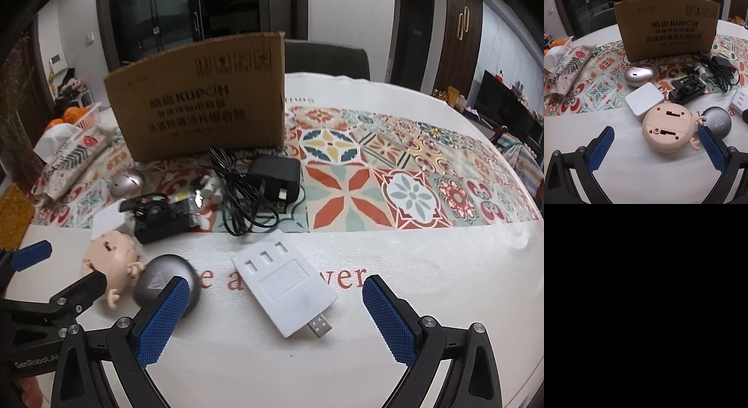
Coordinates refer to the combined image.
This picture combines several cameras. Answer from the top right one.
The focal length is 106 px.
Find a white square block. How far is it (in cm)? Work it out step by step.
Position in the image: (644, 99)
Endpoints: (632, 111), (656, 88)
Span in pixels = √((656 − 632)² + (111 − 88)²) = 33 px
Actual span ≈ 5.3 cm
Depth = focal length × actual span ÷ span in pixels = 106 × 5.3 ÷ 33 = 17.0 cm
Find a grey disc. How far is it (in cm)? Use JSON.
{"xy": [718, 121], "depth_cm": 12.9}
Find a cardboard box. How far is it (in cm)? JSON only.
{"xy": [666, 30], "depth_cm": 18.8}
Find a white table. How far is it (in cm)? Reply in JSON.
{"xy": [606, 118], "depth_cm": 17.4}
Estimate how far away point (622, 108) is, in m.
0.182
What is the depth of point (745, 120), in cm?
10.4
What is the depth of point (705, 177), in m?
0.110
